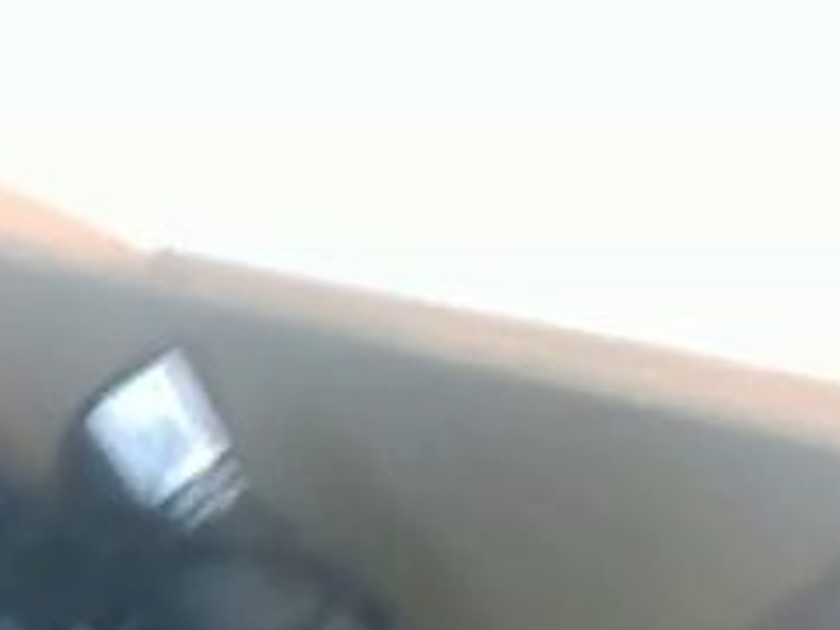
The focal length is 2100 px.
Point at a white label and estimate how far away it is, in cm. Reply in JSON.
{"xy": [155, 428], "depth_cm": 51.2}
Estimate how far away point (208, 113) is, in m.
0.815
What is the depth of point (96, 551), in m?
0.512
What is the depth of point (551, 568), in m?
0.538
